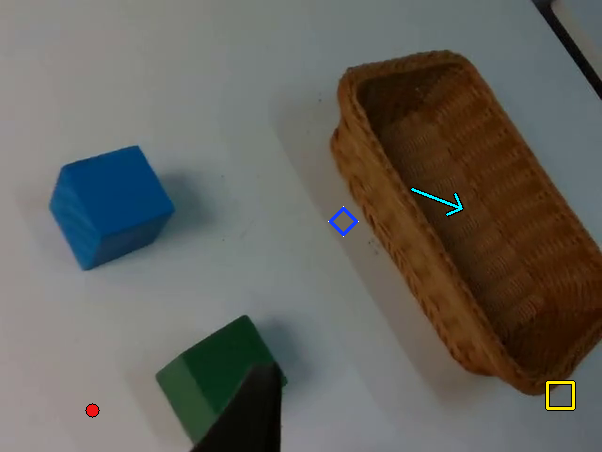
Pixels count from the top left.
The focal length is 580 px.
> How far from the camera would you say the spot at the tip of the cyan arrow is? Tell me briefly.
0.562 meters.
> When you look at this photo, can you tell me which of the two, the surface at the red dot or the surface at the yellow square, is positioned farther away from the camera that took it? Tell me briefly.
The surface at the yellow square.
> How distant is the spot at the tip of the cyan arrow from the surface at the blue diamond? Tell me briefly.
Somewhere around 0.140 meters.
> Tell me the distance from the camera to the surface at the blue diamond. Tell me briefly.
Maybe 0.490 meters.
